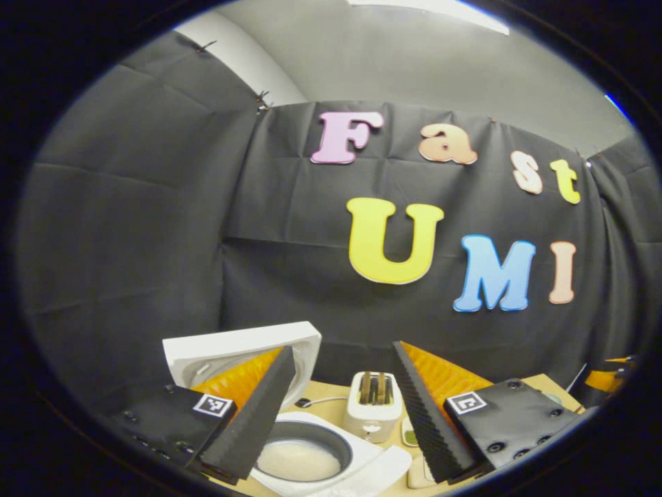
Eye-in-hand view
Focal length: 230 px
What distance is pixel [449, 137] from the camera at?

Roughly 31.3 inches.

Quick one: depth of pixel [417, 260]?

Roughly 30.7 inches.

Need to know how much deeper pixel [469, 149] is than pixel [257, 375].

Roughly 26.2 inches.

